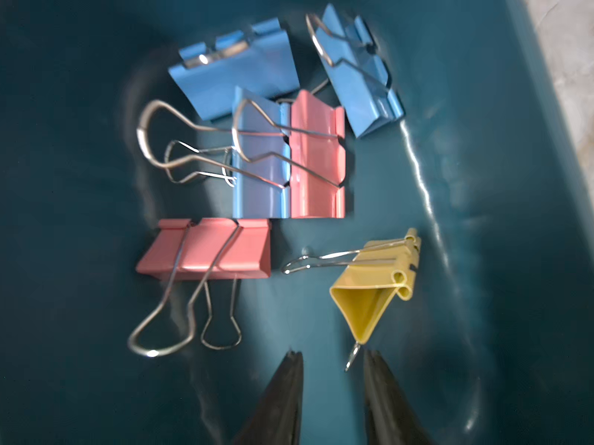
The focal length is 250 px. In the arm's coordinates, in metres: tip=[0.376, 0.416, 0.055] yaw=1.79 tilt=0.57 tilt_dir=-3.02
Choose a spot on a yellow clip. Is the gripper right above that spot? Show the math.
Yellow clip: pixel (367, 305)
Where the gripper would land: (331, 335)
Gap right in the image ≈ 0.009 m
Gap up in the image ≈ 0.023 m
Image right, in the arm's axes = (cos(yaw), sin(yaw)) = (cos(1.79), sin(1.79)) = (-0.217, 0.976)
Image up, in the arm's axes = (-sin(yaw), cos(yaw)) = (-0.976, -0.217)
Move = gap right × image right + gap up × image up = 0.009 × (-0.217, 0.976) + 0.023 × (-0.976, -0.217) = (-0.024, 0.004) m
New position = tip + move = (0.376, 0.416) + (-0.024, 0.004) = (0.352, 0.420) m
Distance to move = √((-0.024)² + 0.004²) = 0.024 m
Lined up (within 0.02 m)? 0.024 ≥ 0.02, so no
